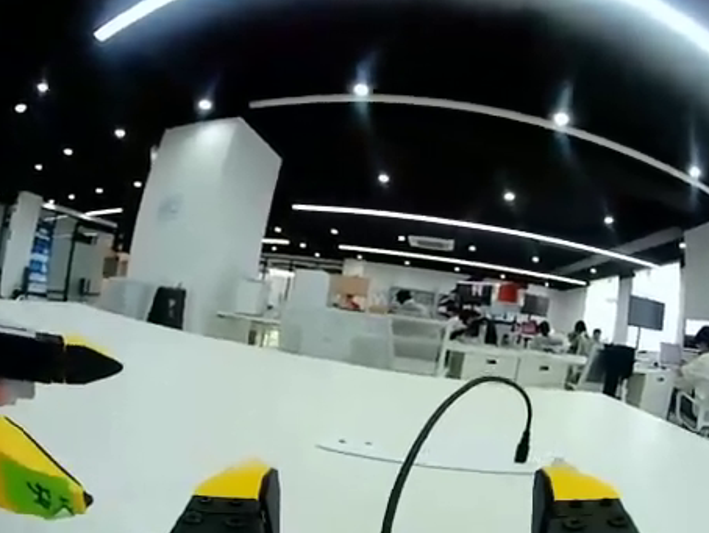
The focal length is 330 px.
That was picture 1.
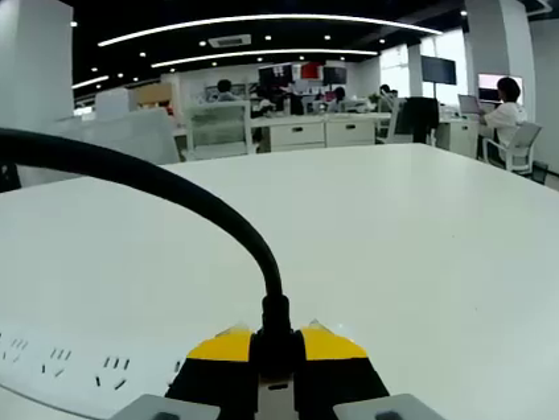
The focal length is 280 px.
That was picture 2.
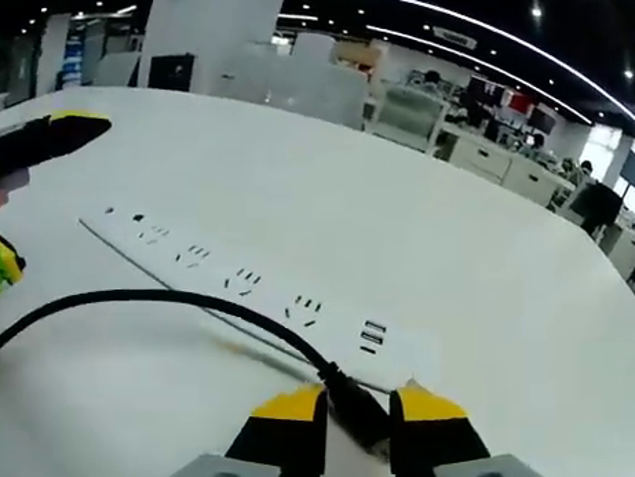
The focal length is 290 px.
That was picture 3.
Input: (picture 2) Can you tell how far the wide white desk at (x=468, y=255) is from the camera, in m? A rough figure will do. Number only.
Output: 0.2
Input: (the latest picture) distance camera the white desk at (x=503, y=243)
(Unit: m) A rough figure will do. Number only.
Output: 0.3
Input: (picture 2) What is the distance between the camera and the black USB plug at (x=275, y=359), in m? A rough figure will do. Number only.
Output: 0.1
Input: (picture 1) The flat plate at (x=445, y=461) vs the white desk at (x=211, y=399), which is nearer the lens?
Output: flat plate
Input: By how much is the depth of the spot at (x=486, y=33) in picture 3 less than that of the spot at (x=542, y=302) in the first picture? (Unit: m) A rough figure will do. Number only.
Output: 1.3
